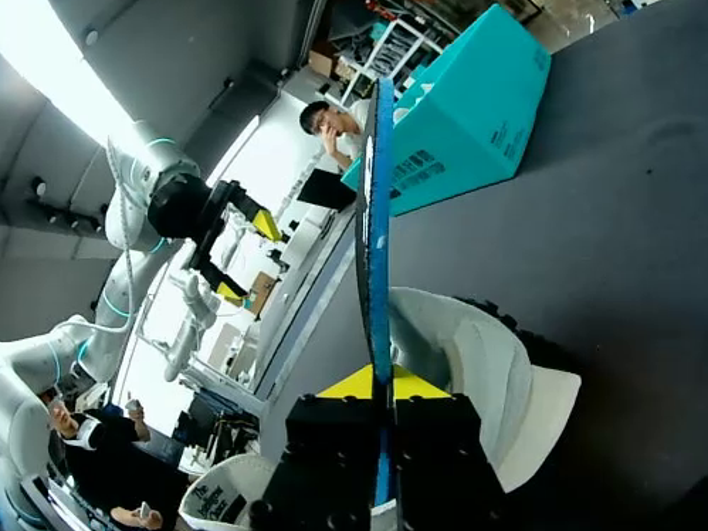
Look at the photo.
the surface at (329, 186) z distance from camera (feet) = 4.5
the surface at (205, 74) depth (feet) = 10.7
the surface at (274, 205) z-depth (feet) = 14.7
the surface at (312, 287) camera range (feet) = 3.8
